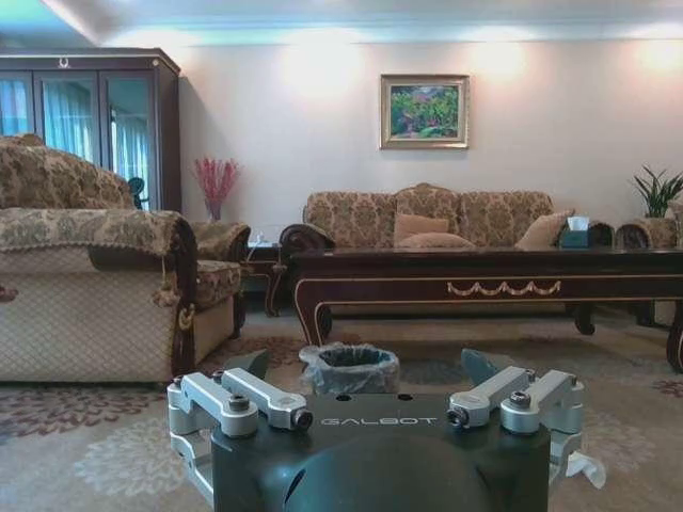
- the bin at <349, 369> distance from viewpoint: 1.014 m.
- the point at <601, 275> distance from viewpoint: 1.696 m.
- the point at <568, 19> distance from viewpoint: 3.823 m.
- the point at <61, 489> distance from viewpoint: 0.975 m.
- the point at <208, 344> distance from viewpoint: 1.939 m.
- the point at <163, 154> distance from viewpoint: 3.532 m.
